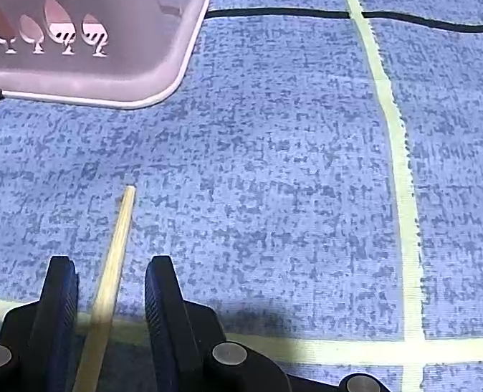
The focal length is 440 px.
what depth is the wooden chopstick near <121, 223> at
~13.6 cm.

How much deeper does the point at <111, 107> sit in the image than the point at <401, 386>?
~5.3 cm.

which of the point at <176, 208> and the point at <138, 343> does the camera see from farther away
The point at <176, 208>.

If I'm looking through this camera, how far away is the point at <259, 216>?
~14.0 cm.

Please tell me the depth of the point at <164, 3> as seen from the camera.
~15.3 cm.

